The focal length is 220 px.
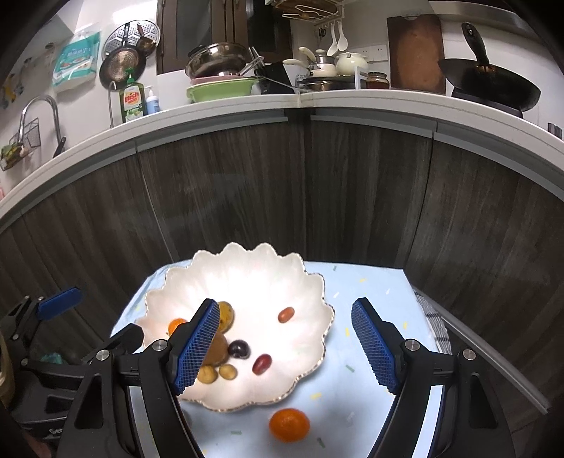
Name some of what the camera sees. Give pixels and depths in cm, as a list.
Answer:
- striped towel (435, 324): 28.0 cm

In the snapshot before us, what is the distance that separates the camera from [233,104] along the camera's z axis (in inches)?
16.30

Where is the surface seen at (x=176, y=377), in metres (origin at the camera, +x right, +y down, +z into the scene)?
(-0.039, 0.048, 0.060)

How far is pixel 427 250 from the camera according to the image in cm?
35.6

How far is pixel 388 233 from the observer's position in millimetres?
434

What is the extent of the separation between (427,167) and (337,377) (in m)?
0.36

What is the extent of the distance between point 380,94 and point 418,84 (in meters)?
0.58

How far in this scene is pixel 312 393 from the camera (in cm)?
22.7

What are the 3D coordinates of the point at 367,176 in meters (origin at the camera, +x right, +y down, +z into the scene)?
(0.178, -0.144, 0.430)

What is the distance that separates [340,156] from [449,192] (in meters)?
0.27

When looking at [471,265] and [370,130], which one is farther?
[370,130]

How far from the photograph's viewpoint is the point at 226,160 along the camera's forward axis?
49.6cm

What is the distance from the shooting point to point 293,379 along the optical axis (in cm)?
20.4

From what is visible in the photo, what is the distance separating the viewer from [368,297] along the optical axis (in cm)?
35.0

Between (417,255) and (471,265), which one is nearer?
(471,265)

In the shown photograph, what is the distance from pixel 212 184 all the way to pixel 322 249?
393mm

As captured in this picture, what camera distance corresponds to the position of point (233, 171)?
0.52 meters

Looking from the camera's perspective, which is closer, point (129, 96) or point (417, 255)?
point (417, 255)
